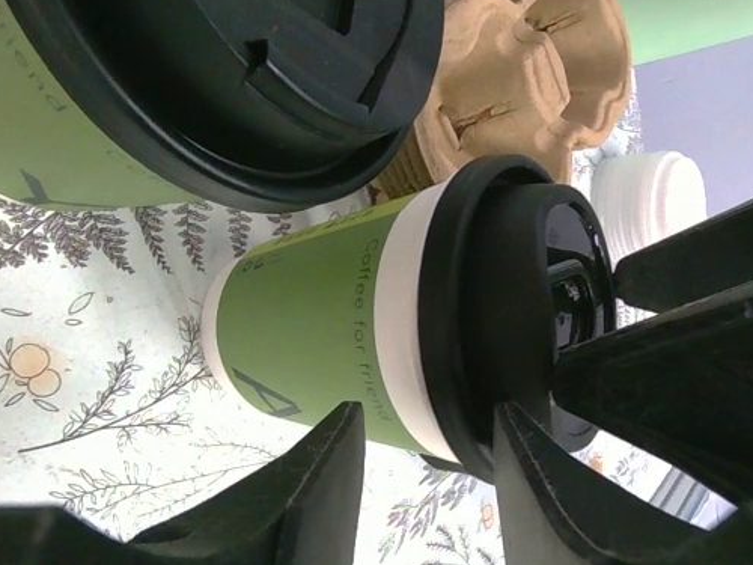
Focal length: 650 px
Query: To approach the cup from its side facing toward the gripper, should you come in from the left or right, in the camera's view?
Result: right
Query: From the camera's view, if a tape measure were pulled out from the gripper to reach the cup, which way would it extend, left or right?
Result: left
